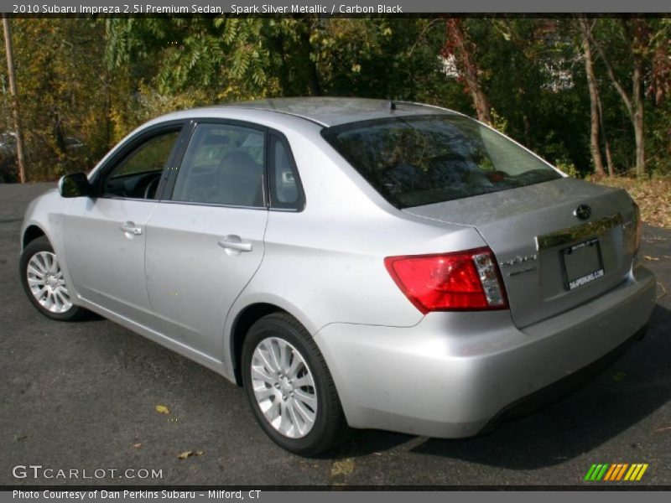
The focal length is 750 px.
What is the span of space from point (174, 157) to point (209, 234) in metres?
0.75

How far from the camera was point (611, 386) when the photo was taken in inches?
167

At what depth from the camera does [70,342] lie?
5355mm

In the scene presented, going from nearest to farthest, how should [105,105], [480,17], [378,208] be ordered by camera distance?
1. [378,208]
2. [480,17]
3. [105,105]

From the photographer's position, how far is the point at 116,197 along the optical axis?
473 cm

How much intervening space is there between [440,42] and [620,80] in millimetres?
3469

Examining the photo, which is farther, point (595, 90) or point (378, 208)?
point (595, 90)

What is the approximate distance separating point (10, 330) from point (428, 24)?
918cm

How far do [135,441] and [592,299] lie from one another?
2378mm

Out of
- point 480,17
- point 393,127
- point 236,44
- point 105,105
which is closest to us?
point 393,127

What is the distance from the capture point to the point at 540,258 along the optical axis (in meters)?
3.19

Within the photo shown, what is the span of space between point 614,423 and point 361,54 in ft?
32.6

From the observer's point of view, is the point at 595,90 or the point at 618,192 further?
the point at 595,90

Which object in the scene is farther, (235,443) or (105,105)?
(105,105)

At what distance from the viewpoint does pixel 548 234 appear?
3225 mm

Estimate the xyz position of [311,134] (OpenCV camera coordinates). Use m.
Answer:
(-0.12, -0.57, 3.67)

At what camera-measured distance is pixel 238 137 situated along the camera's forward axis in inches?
158

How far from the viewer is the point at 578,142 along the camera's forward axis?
603 inches

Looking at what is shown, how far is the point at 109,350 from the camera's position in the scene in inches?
203

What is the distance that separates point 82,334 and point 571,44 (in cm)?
1060

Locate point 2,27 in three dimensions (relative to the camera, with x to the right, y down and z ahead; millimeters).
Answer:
(-8214, -5541, 18484)

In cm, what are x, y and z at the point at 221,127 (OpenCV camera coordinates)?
(-63, -68, 414)

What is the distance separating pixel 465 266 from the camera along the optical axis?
9.82 ft
